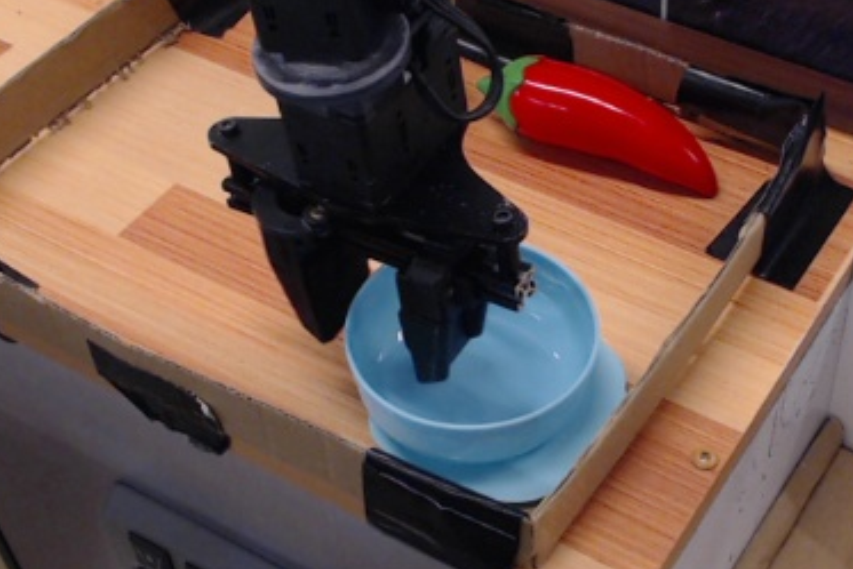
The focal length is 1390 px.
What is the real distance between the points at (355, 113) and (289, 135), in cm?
2.9
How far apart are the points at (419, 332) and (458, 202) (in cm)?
4.5
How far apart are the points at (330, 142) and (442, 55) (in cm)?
3.9
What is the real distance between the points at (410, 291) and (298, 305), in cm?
5.4
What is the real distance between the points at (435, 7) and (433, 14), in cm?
0.2
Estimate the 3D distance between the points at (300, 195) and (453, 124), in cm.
4.9
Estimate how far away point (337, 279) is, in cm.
42.1
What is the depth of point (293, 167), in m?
0.383
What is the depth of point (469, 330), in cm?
41.9
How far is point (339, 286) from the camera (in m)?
0.424
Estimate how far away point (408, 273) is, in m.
0.377
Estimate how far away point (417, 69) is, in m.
0.360
